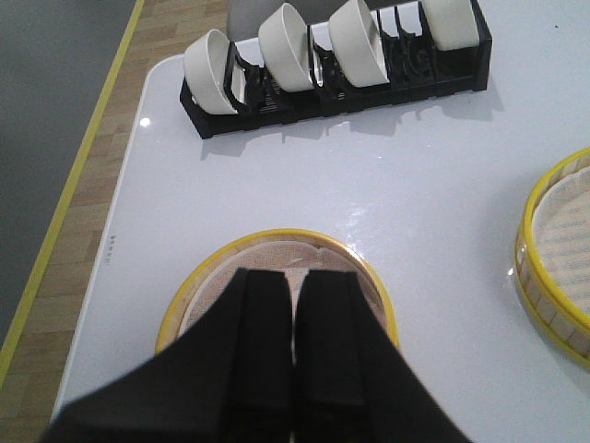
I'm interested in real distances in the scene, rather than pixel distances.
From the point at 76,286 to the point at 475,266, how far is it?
149.7 cm

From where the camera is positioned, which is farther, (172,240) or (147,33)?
(147,33)

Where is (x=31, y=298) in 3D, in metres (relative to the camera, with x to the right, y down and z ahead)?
(-0.952, 0.351, 1.644)

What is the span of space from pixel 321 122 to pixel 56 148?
184.4 cm

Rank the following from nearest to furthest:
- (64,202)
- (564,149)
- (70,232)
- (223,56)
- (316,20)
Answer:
(564,149) → (223,56) → (316,20) → (70,232) → (64,202)

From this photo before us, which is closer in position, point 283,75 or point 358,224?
point 358,224

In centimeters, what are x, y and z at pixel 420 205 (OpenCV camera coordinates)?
(14.4, 0.5, 52.0)

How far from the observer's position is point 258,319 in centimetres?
9.3

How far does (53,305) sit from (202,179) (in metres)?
1.247

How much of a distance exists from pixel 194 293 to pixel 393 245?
21.8 cm

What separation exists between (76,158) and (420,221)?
1895 millimetres

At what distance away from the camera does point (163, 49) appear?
2369 millimetres

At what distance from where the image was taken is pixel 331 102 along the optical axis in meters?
0.620

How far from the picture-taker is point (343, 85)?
625 mm

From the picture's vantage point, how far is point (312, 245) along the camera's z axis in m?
0.466

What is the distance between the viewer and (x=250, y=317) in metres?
0.093

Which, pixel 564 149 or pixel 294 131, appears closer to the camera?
pixel 564 149

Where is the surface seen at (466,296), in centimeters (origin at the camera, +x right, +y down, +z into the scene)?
(16.7, 9.4, 44.7)

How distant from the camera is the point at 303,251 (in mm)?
474

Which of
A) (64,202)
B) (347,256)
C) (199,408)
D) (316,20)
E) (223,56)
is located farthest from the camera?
(64,202)

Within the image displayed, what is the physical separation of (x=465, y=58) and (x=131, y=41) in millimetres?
2323

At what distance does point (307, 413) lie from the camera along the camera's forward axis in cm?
7.1

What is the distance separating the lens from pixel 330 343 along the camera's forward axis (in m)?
0.085
